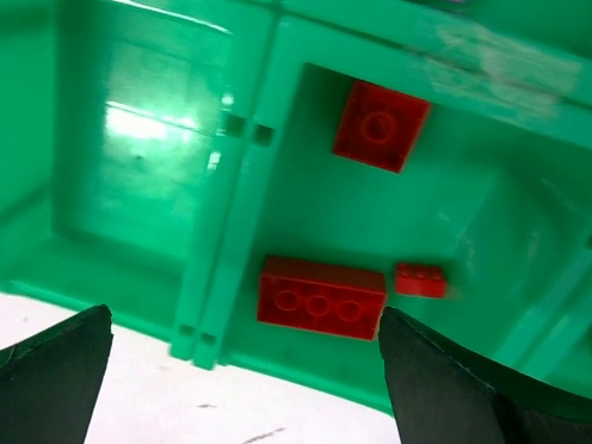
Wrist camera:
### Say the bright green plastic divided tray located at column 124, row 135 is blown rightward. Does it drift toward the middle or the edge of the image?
The middle.

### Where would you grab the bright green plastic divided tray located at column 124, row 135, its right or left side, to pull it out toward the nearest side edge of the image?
Left.

